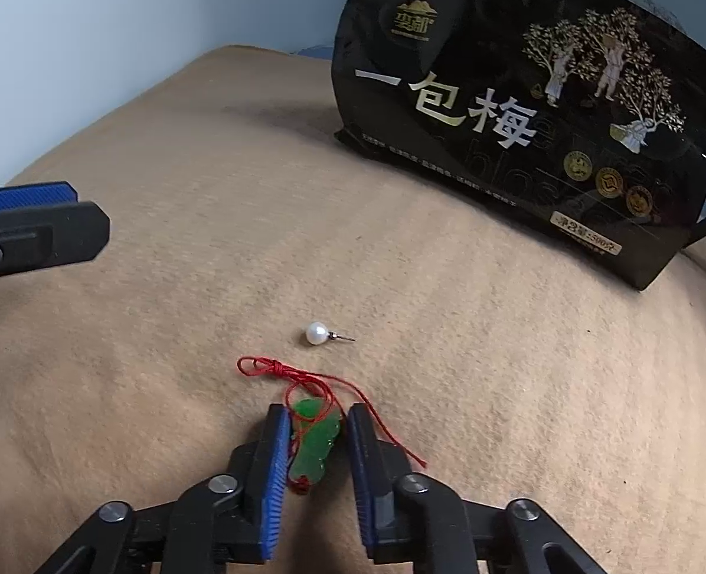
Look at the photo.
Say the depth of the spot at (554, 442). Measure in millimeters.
113 millimeters

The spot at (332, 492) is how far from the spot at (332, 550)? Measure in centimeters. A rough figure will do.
2 centimeters

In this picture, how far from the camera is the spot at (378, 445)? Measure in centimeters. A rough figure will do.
9 centimeters

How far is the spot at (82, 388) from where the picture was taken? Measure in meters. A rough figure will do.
0.11 meters

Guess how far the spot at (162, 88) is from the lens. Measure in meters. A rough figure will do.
0.33 meters

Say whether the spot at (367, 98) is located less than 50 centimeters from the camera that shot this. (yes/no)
yes

